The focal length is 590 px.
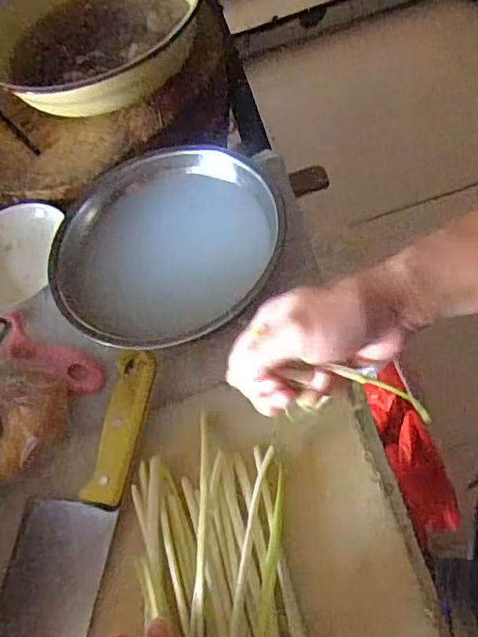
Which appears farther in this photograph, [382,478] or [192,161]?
[192,161]

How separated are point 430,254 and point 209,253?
0.751ft

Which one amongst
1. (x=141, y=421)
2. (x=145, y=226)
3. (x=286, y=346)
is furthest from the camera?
(x=145, y=226)

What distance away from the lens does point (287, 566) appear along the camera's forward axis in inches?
14.74

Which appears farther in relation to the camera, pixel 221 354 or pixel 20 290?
pixel 20 290

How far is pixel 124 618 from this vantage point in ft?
1.227

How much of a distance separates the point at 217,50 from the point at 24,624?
22.34 inches

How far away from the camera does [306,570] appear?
0.374 meters

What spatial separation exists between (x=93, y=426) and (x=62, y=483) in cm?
4.8

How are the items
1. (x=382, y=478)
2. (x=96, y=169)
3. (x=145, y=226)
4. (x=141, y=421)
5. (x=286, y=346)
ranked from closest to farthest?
(x=286, y=346)
(x=382, y=478)
(x=141, y=421)
(x=145, y=226)
(x=96, y=169)

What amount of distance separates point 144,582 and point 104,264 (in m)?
0.241

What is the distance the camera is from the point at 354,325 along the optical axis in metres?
0.309

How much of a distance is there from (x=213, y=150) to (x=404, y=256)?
24.6cm

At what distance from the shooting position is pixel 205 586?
0.373 meters

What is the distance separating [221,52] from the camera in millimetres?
655

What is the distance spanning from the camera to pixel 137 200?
1.679 ft

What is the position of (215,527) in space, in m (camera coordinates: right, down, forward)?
(-0.015, 0.133, 0.389)

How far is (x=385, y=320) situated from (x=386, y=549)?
154 millimetres

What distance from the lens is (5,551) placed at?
41.9cm

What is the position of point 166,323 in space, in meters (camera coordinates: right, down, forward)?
(-0.057, 0.004, 0.473)

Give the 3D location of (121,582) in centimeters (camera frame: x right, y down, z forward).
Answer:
(-7.4, 16.7, 39.0)

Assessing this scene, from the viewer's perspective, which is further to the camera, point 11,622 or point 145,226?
point 145,226

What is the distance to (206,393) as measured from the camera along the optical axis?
0.458 metres
